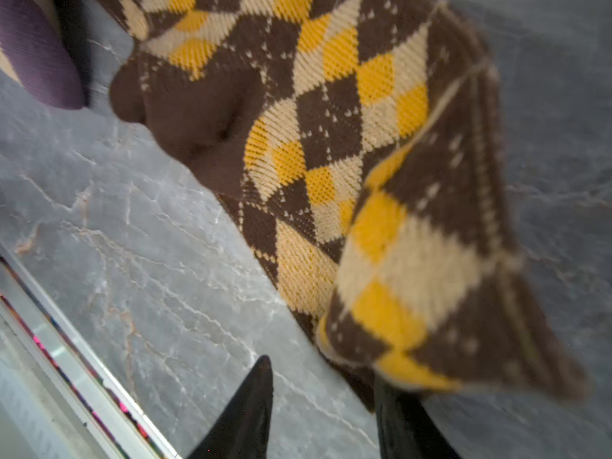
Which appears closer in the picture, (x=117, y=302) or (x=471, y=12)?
(x=471, y=12)

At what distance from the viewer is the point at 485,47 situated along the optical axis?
0.243 feet

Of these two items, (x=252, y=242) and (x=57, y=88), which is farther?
(x=57, y=88)

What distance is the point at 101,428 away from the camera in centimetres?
19.7

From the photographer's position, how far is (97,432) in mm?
199

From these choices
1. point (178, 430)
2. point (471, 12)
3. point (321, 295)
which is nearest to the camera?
point (471, 12)

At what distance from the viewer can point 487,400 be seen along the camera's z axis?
88 millimetres

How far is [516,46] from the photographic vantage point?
0.237ft

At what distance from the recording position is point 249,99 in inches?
3.95

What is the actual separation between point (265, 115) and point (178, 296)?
9.9 cm

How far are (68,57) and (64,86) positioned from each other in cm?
1.4

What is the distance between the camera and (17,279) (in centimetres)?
21.1

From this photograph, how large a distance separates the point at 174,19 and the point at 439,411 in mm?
171

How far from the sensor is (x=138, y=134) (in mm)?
139

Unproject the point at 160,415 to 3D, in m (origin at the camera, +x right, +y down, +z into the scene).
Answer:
(-0.084, 0.101, 0.162)

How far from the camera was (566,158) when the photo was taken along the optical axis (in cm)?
7.1

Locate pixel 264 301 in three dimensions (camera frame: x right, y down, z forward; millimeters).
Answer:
(-18, 30, 121)

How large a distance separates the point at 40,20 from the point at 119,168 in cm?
6.8

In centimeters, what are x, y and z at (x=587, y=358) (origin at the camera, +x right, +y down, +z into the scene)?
(8.5, 3.6, 7.5)

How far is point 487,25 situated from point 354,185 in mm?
59

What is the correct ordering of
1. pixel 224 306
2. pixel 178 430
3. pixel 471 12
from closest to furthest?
pixel 471 12 < pixel 224 306 < pixel 178 430

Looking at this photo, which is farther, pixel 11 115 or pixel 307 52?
pixel 11 115
